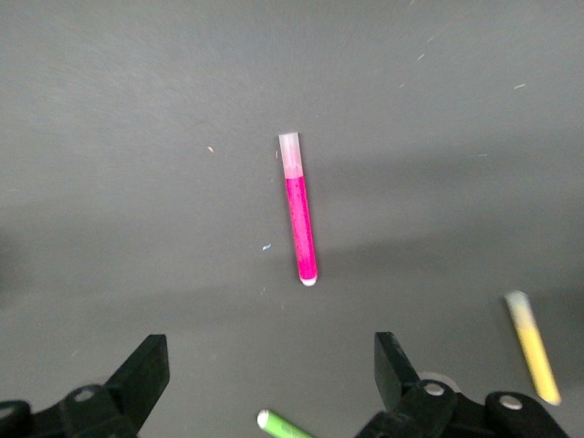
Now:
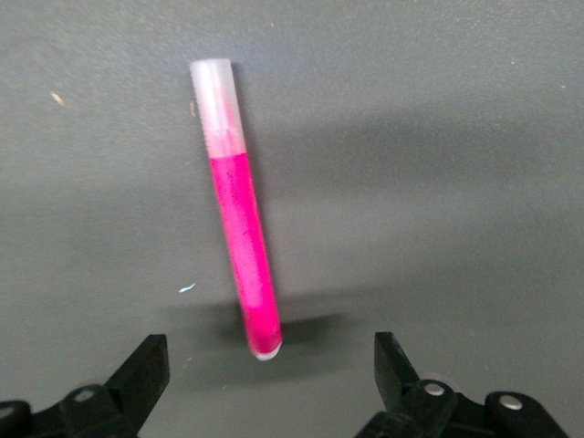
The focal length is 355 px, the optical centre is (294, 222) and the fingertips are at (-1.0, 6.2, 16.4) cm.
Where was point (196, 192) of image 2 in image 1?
[275, 195]
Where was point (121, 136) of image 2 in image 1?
[239, 167]
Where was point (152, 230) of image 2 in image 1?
[250, 215]
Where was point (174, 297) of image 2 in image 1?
[259, 252]
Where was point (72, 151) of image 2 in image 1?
[214, 175]
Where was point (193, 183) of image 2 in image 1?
[274, 190]
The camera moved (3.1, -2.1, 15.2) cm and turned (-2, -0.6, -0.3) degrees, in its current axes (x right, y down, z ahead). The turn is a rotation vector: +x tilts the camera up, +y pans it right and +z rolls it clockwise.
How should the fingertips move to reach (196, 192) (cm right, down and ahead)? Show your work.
In image 1: (275, 195)
Lens distortion: small
With the camera's turn undone = (275, 195) rotated by (2, 0.6, 0.3) degrees = (279, 182)
Parallax in x = 279 − 196 = 83 px
Pixels from centre = 279 − 294 = -15 px
Depth = (focal length × move right − pixels from centre × move ahead) / parallax = (355 × 3.1 − (-15) × 15.2) / 83 = (1100.5 − (-228)) / 83 = 1328.5 / 83 = 16.0 cm
Right of the camera = (x − centre x) × depth / focal length = (196 − 294) × 16.0 / 355 = -4.4 cm
Down from the camera = (y − centre y) × depth / focal length = (192 − 222) × 16.0 / 355 = -1.4 cm
From the fingertips = (right, down, depth) − fingertips = (-4.4, -1.4, 16.0) − (-1.0, 6.2, 16.4) = (-3.4, -7.6, -0.4) cm
Between the fingers? no
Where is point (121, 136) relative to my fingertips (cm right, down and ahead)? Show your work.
In image 1: (239, 167)
Lens distortion: small
With the camera's turn undone = (239, 167) rotated by (2, 0.6, 0.3) degrees = (243, 154)
Parallax in x = 243 − 121 = 122 px
Pixels from centre = 243 − 294 = -51 px
Depth = (focal length × move right − pixels from centre × move ahead) / parallax = (355 × 3.1 − (-51) × 15.2) / 122 = (1100.5 − (-775.2)) / 122 = 1875.7 / 122 = 15.4 cm
Right of the camera = (x − centre x) × depth / focal length = (121 − 294) × 15.4 / 355 = -7.5 cm
Down from the camera = (y − centre y) × depth / focal length = (136 − 222) × 15.4 / 355 = -3.7 cm
From the fingertips = (right, down, depth) − fingertips = (-7.5, -3.7, 15.4) − (-1.0, 6.2, 16.4) = (-6.5, -9.9, -1.0) cm
Between the fingers? no
